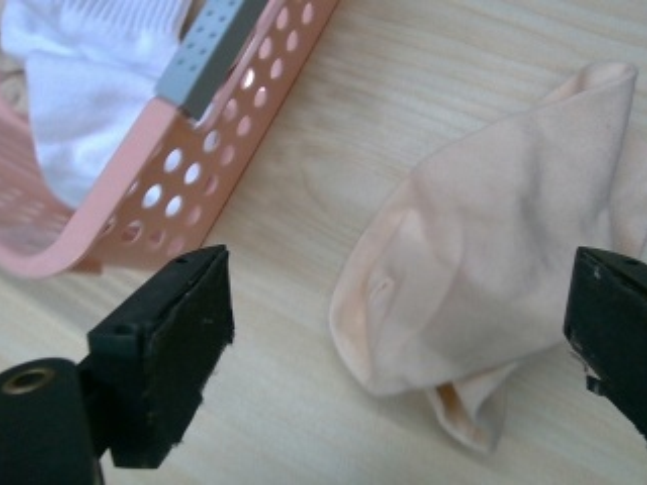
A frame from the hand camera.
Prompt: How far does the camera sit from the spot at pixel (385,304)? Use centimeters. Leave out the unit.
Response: 18.3

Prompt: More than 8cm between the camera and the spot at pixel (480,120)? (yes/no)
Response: yes

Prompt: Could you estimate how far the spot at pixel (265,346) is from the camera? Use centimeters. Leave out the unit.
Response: 20.0

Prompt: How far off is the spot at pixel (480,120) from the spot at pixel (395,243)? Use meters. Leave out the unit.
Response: 0.071

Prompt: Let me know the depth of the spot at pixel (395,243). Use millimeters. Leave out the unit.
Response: 186

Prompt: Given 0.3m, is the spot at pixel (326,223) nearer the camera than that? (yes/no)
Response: yes

